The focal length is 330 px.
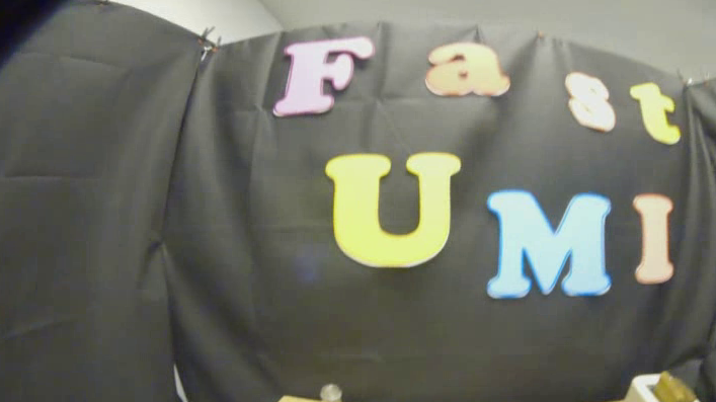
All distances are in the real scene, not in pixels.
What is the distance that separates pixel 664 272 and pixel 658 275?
3.3cm

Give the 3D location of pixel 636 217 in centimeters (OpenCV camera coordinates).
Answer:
(82.7, -0.3, 71.4)

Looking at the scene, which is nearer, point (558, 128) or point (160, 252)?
point (558, 128)

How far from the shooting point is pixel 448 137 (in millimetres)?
857

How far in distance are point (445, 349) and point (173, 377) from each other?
0.883m

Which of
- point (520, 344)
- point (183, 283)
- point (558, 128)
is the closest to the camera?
point (520, 344)

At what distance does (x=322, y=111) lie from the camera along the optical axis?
938mm

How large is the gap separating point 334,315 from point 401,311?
183 millimetres

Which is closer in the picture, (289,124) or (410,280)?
(410,280)

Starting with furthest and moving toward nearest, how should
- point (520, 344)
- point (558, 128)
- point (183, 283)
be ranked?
point (183, 283) → point (558, 128) → point (520, 344)

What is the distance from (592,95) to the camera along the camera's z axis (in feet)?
2.643

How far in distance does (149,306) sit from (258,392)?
18.38 inches

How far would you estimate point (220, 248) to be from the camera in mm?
909

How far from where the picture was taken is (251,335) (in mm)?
852

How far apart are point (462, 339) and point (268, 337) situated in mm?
558

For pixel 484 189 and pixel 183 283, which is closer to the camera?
pixel 484 189

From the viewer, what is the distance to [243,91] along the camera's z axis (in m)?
1.012

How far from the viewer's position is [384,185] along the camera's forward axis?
2.821 feet

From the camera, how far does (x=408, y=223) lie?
2.723 feet

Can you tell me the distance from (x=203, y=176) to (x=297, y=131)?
0.339 m

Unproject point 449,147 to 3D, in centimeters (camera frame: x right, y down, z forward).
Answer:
(23.9, -17.4, 85.1)

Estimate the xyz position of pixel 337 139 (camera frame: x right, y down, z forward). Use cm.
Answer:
(-6.1, -20.2, 91.2)

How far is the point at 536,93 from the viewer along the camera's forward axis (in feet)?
2.752
